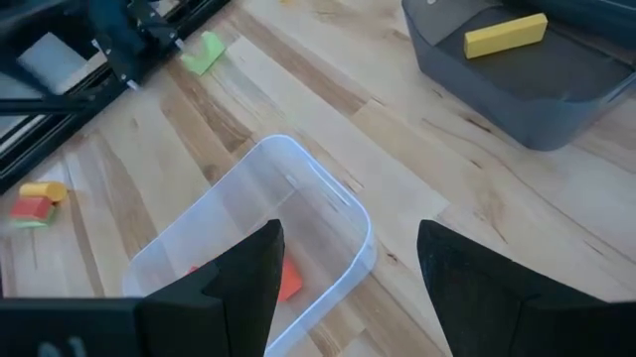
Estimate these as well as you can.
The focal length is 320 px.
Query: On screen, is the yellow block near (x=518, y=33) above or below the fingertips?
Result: Above.
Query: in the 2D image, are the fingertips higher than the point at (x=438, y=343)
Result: Yes.
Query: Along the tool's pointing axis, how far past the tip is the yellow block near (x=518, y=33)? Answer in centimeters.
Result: 25.7 cm.
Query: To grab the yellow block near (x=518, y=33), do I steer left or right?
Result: Right.
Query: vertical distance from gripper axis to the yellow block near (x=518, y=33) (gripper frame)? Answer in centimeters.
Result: 8.3 cm up.
